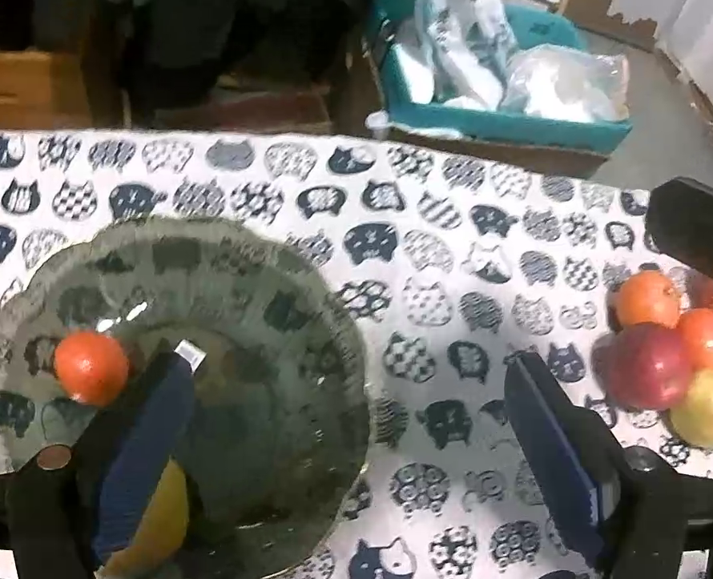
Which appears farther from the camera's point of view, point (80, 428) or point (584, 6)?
point (584, 6)

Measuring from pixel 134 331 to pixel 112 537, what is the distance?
27.5 centimetres

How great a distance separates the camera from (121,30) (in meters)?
0.531

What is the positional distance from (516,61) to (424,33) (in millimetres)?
130

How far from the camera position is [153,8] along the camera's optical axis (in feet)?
1.496

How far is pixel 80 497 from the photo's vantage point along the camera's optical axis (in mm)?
68

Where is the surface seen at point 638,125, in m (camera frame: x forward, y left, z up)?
(1.259, -0.867, 0.472)

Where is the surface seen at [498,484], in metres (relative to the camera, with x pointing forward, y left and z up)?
(0.303, -0.094, -0.133)

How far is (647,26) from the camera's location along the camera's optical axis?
1502 mm

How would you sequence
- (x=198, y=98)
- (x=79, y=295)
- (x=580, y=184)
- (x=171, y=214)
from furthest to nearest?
(x=198, y=98) → (x=580, y=184) → (x=171, y=214) → (x=79, y=295)

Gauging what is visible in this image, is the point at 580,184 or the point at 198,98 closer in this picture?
the point at 580,184

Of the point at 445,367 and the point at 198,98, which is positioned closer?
the point at 445,367

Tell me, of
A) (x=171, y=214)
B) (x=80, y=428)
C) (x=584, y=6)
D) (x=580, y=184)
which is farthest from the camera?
(x=584, y=6)

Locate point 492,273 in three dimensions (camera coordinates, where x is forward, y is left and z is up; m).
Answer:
(0.392, -0.111, 0.012)

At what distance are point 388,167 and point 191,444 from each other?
0.862ft

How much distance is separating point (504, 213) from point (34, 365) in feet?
1.317

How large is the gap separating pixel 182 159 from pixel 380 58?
31.8 cm

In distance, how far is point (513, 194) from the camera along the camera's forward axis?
431 millimetres

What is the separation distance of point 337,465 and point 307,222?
0.616 ft

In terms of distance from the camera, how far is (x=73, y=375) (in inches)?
9.92

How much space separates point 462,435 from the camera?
308 millimetres

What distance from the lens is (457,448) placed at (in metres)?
0.301

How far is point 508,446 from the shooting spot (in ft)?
1.058
